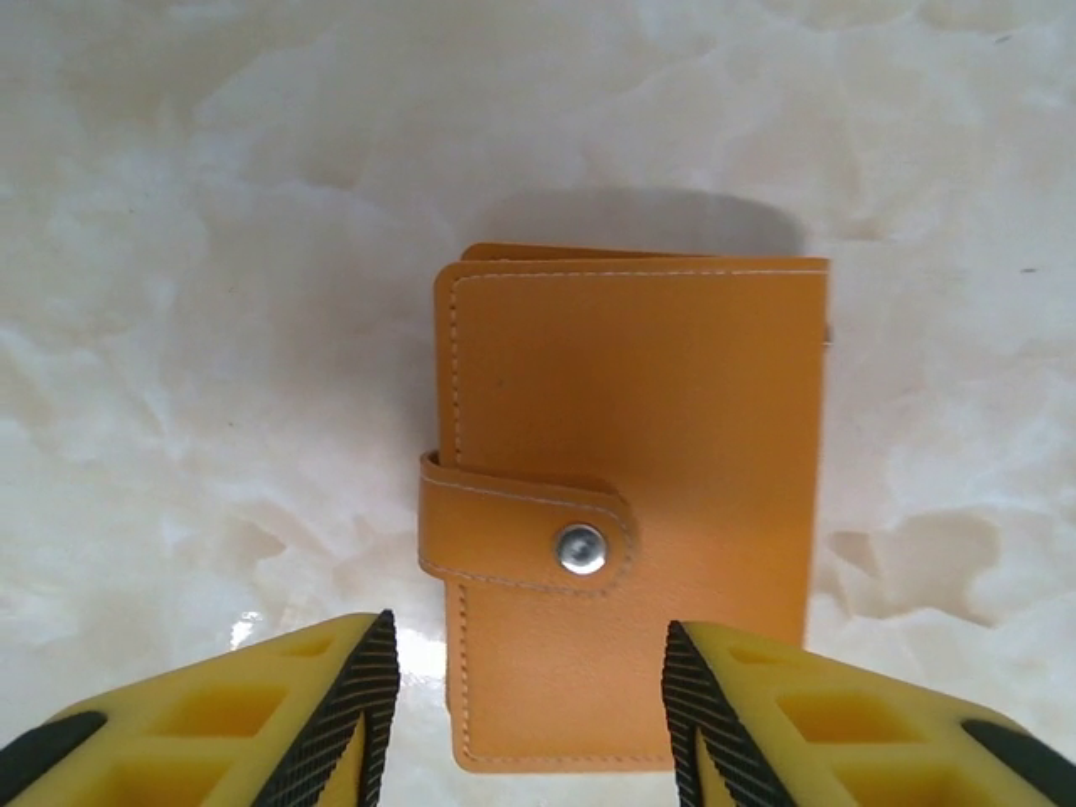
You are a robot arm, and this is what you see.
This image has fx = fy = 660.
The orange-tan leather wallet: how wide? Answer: 3.0 inches.
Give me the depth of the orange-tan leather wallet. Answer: 4.9 inches.
